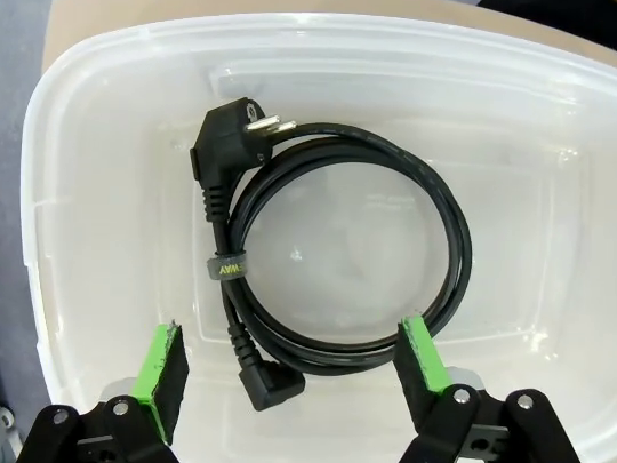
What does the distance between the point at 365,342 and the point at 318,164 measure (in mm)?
124

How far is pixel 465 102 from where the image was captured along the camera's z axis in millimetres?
220

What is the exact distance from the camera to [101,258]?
7.32 inches

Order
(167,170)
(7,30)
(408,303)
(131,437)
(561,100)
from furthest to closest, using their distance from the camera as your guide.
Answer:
(7,30) → (408,303) → (167,170) → (561,100) → (131,437)

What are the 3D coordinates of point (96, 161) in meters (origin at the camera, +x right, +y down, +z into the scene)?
(-0.099, -0.033, 0.175)

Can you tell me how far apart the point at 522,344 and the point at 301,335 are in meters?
0.172

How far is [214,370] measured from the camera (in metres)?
0.261

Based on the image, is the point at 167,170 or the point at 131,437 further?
the point at 167,170

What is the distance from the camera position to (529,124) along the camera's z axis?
0.761ft

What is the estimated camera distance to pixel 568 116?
8.32 inches

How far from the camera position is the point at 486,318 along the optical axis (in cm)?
27.1

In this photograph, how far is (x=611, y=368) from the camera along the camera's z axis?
208mm

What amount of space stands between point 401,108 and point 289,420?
19.4cm

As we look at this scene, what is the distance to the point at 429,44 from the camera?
143 millimetres

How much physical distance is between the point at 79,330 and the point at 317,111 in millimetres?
167

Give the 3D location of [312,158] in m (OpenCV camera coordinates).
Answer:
(0.002, -0.040, 0.222)

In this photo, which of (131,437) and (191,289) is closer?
(131,437)
